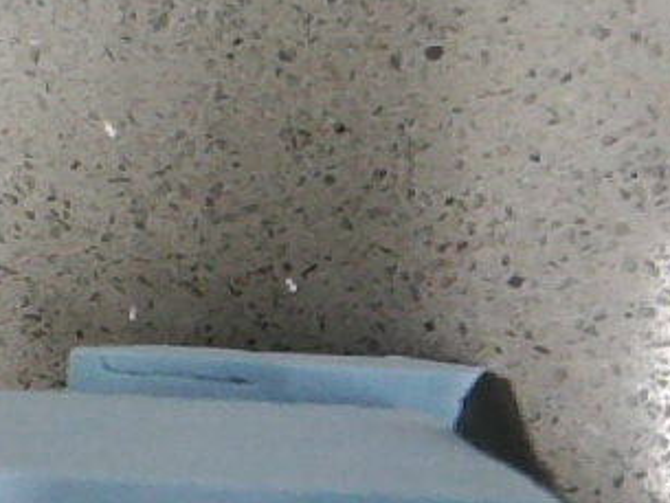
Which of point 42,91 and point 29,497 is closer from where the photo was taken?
point 29,497

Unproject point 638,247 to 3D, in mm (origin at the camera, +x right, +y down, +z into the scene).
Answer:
(55, -1, 206)

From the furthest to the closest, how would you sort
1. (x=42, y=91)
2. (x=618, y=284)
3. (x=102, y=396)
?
(x=42, y=91), (x=618, y=284), (x=102, y=396)

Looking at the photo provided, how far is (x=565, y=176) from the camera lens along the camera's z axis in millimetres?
209

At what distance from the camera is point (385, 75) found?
0.216 meters

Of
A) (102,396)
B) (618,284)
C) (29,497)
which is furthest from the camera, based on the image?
(618,284)

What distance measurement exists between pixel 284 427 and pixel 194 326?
104mm

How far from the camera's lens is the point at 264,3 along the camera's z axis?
22.2cm

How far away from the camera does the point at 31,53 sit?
22.9cm

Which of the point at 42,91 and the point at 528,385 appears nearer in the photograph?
the point at 528,385

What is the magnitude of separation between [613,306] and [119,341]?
97 mm

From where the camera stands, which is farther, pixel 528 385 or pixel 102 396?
pixel 528 385

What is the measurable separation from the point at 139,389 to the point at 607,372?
9.2cm

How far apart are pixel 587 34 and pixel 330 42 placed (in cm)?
4.9

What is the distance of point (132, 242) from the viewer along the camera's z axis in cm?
22.1

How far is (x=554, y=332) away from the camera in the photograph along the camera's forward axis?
0.206 metres

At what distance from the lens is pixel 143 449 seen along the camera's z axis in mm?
96

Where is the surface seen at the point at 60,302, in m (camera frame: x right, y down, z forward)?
(-0.058, 0.011, 0.223)

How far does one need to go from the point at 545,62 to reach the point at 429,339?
0.057 meters

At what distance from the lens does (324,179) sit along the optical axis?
216 millimetres

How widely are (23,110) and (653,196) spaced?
0.422 ft

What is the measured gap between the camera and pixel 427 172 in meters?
0.213

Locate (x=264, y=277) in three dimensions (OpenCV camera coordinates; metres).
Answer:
(-0.014, 0.005, 0.216)
